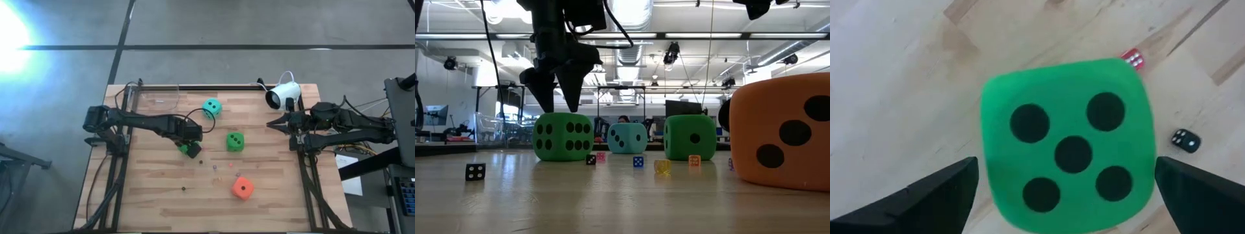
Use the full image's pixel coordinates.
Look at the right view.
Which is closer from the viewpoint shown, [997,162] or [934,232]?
[934,232]

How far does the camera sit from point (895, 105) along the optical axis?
18.5cm

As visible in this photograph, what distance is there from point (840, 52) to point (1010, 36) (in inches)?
4.76

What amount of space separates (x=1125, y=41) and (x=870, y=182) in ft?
0.717

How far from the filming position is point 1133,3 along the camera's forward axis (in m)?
0.174

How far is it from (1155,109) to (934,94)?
0.163 m

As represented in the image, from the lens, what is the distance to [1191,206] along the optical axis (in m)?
0.083

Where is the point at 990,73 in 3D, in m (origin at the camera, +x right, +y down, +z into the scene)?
(-0.034, -0.031, 0.181)

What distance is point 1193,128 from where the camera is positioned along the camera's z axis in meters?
0.186

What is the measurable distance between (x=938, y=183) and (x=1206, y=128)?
193 mm

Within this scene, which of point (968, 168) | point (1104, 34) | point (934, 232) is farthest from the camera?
point (1104, 34)

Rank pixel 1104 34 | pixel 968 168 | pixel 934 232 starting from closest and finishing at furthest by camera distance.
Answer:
pixel 934 232, pixel 968 168, pixel 1104 34

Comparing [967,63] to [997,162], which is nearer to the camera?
[997,162]

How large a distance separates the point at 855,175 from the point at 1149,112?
8.36 inches

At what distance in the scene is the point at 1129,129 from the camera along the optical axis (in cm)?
10.6

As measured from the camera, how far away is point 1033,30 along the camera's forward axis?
17.7 cm

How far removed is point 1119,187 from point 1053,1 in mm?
131

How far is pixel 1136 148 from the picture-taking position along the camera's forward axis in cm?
10.7

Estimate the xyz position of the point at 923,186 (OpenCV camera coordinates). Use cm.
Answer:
(-3.5, 2.1, 7.7)

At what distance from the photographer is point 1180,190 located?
8.8 centimetres

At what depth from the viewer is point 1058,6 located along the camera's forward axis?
0.175m

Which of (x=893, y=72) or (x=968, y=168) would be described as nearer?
(x=968, y=168)

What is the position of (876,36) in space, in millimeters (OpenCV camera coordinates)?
(-113, -57, 178)
